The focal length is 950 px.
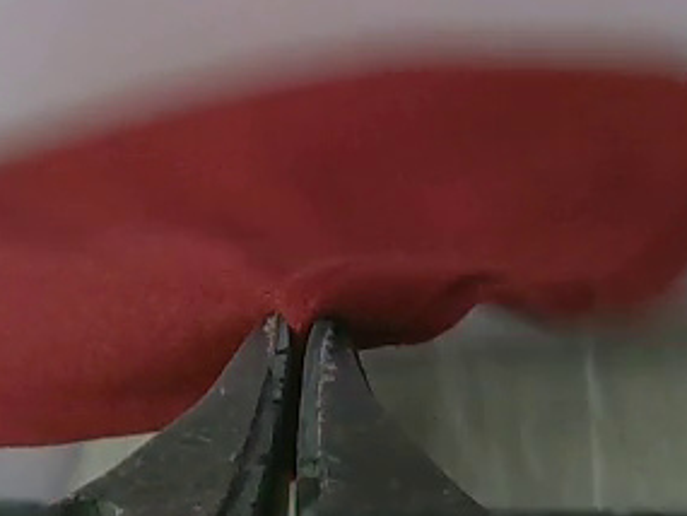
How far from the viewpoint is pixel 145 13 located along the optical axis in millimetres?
508

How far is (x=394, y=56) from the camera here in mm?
489

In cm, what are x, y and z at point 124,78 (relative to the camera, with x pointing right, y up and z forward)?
(-13.2, 10.8, 56.5)

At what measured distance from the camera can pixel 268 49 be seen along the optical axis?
51.0 centimetres

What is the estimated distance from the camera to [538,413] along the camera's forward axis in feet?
2.100

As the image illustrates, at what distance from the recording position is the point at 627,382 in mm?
609

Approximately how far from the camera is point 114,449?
3.055 ft

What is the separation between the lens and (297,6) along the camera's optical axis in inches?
18.73

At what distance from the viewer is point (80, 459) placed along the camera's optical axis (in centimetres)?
96.1

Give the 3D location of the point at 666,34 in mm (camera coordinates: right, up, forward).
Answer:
(149, 103, 433)

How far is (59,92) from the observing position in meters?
0.594

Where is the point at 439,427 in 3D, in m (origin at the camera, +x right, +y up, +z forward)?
(0.069, -0.122, 0.687)
